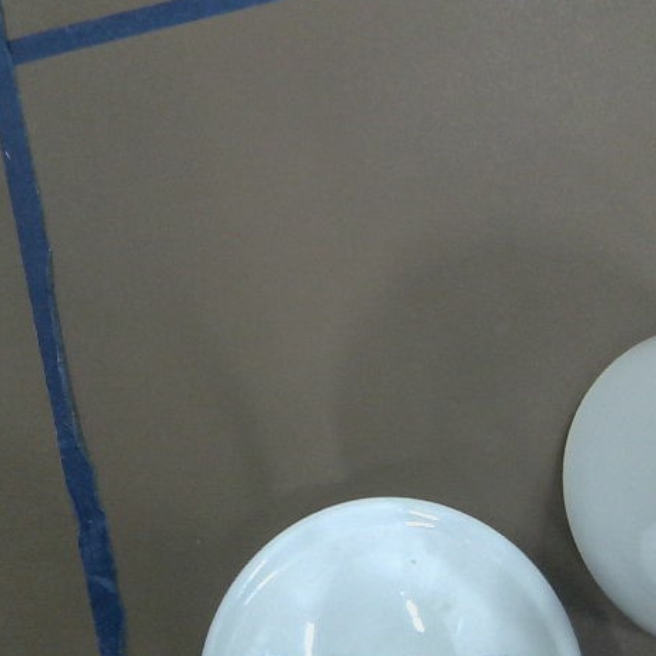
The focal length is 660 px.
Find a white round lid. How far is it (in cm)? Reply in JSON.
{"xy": [383, 586], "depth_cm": 19.4}
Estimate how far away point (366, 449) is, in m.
0.209
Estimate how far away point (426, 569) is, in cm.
19.4
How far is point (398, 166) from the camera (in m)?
0.224
